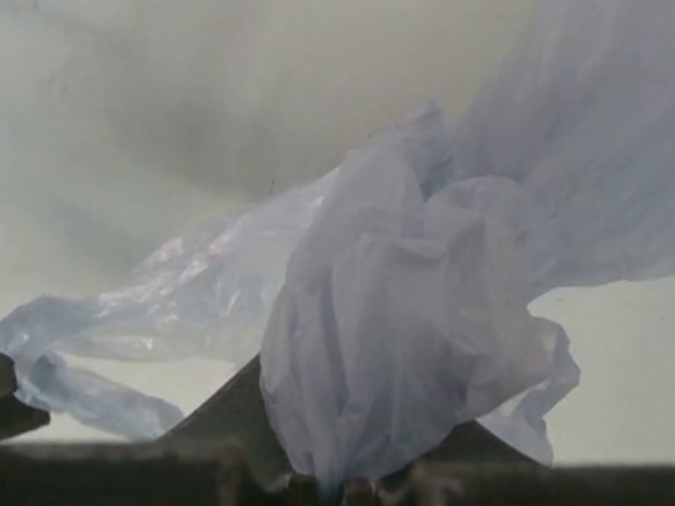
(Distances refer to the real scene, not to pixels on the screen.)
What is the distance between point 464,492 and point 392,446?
0.154 ft

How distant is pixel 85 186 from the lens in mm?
517

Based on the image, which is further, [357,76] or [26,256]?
[26,256]

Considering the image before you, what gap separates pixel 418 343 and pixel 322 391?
0.017 meters

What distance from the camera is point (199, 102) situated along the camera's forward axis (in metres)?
0.492

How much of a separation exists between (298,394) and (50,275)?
1.527 ft

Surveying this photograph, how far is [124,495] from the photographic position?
3.3 centimetres

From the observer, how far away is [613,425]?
385 mm

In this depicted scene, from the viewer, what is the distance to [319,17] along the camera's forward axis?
18.43 inches

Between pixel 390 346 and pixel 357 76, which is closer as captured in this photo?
pixel 390 346

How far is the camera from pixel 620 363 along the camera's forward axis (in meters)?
0.387

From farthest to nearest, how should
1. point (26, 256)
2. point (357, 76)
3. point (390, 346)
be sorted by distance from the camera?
point (26, 256)
point (357, 76)
point (390, 346)

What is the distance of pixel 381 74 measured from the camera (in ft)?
1.474

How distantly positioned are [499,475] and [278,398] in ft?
0.194

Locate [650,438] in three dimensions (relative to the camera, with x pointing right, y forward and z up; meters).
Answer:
(0.147, 0.378, -0.087)

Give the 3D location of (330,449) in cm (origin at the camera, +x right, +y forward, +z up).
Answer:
(-0.1, 7.8, -1.9)

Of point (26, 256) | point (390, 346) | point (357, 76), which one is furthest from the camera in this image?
point (26, 256)

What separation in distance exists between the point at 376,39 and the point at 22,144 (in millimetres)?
260

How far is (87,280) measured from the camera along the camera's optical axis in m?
0.509

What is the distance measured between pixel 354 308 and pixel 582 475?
0.081 m

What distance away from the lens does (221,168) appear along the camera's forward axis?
0.481 m

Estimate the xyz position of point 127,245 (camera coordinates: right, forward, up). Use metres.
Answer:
(-0.132, 0.500, 0.005)
